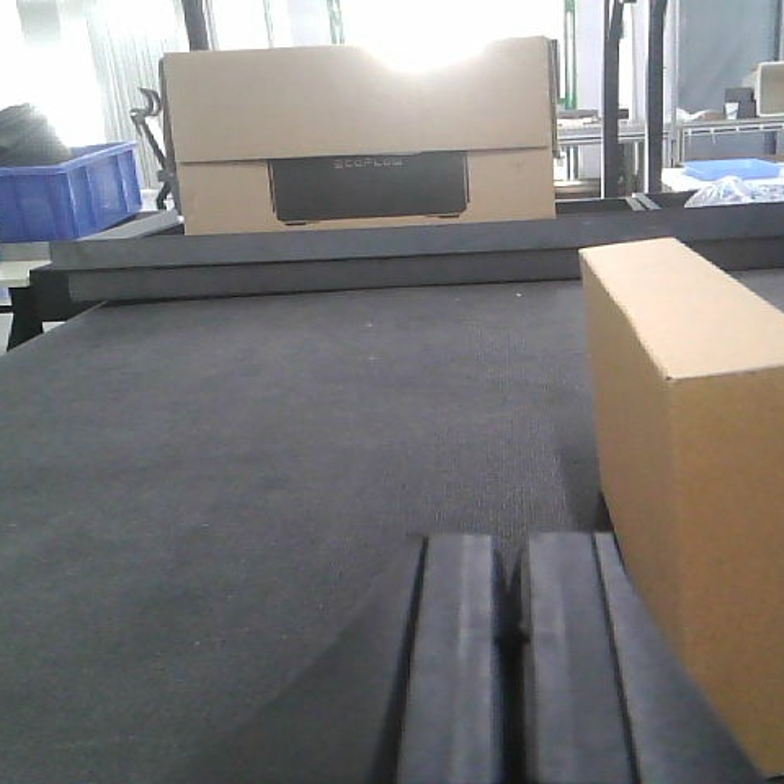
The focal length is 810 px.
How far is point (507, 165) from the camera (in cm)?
100.8
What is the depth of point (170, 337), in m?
0.87
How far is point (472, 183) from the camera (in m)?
1.01
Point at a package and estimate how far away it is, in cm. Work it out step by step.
Position in the image: (301, 138)
Endpoints: (172, 144), (552, 127)
Apparent span = √((552 − 172)² + (144 − 127)²) = 380 px
Real span ≈ 47.1 cm
Distance = focal length × real span / apparent span = 810 × 47.1 / 380 = 100.4 cm
